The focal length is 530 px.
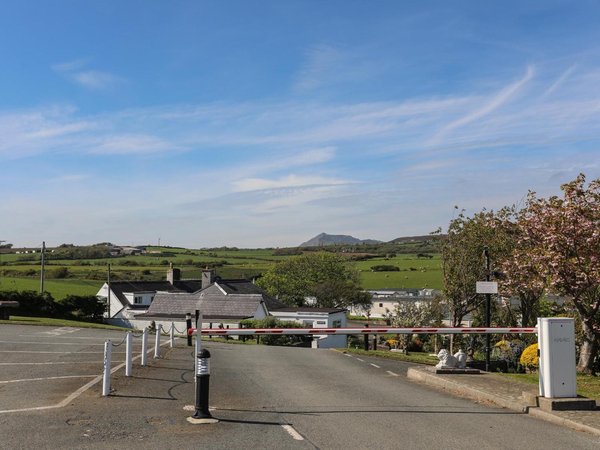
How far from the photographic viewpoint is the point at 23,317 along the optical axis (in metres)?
36.6

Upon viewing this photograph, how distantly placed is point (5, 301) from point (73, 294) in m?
20.6

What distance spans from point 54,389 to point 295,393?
4.53 metres

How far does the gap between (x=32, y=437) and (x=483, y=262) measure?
23.4 m

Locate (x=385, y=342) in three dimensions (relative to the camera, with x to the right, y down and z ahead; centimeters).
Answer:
(731, 1007, 4578)

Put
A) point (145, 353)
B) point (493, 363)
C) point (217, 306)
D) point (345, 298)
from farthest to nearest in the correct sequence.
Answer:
point (345, 298) → point (217, 306) → point (493, 363) → point (145, 353)

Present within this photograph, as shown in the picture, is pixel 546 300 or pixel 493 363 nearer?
pixel 493 363

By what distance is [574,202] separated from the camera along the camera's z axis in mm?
16766

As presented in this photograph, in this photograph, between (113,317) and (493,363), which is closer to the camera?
(493,363)

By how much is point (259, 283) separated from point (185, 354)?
58671 millimetres

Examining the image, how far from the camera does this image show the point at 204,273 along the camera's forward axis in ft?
204

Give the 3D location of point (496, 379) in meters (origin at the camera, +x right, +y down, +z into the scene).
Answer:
(4.41, 3.47, 11.96)

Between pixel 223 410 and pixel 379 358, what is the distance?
1391 centimetres

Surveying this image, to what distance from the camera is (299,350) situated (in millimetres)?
24422

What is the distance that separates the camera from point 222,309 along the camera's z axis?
44406 mm

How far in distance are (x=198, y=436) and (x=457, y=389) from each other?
6196 millimetres

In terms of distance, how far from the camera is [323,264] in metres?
78.2

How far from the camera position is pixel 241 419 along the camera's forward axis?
8016 millimetres

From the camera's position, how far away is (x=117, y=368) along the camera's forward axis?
41.6 ft

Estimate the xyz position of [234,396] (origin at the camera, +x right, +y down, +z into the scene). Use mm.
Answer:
(-1241, 3239, 10078)

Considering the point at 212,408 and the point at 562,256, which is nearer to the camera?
the point at 212,408

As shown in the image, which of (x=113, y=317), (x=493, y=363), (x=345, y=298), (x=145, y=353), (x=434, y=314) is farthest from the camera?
(x=345, y=298)

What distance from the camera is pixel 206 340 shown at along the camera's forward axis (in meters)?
29.5
